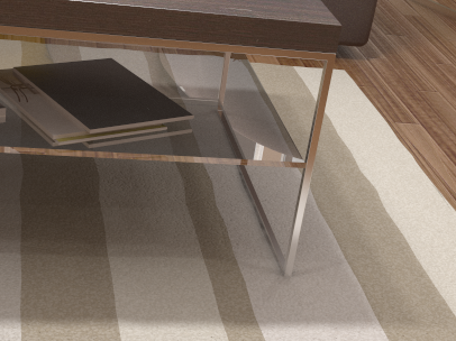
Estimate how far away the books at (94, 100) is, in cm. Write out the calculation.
Edge pixels: (16, 67), (192, 115)
Real span ≈ 38.1 cm
Span in the image = sqrt((192 - 16)^2 + (115 - 67)^2) = 182 px
Focal length ≈ 1000 px
Distance = focal length * real span / span in the image = 1000 * 38.1 / 182 = 209.3 cm
